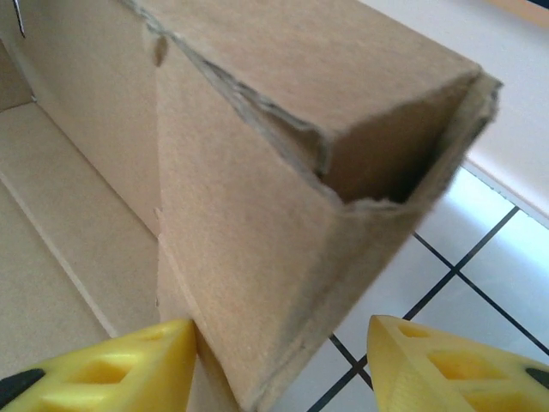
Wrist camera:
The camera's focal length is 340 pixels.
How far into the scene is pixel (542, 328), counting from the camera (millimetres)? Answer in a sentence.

The distance from the camera to pixel (542, 328) is 209 mm.

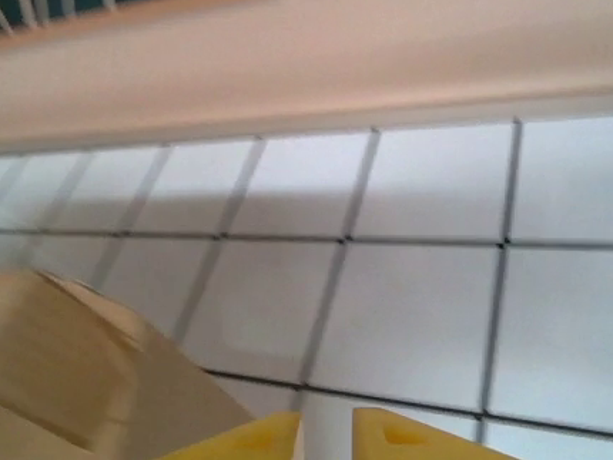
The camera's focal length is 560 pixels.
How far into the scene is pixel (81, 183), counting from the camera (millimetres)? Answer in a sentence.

The distance from the camera to pixel (81, 183) is 527 mm.

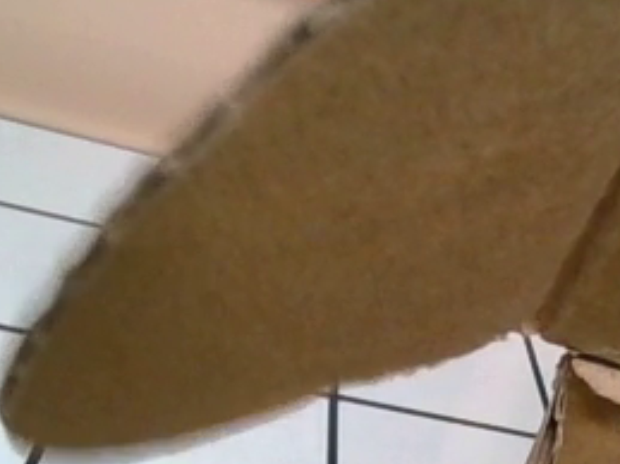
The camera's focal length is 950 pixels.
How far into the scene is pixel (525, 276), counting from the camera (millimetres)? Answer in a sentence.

The distance from the camera to pixel (525, 276) is 62 mm.

